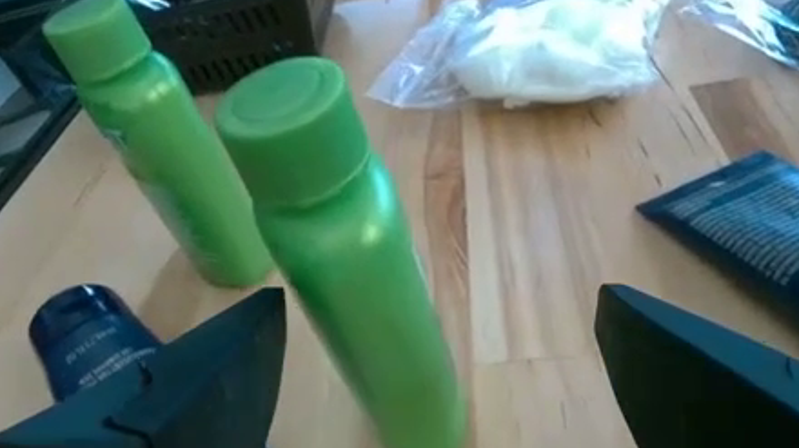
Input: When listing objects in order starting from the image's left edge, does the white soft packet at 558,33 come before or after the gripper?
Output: after
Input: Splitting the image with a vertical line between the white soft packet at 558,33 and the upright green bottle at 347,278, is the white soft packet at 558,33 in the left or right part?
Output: right
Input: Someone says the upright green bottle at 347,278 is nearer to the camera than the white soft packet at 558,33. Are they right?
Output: yes
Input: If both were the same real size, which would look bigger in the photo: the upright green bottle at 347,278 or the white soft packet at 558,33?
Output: the upright green bottle
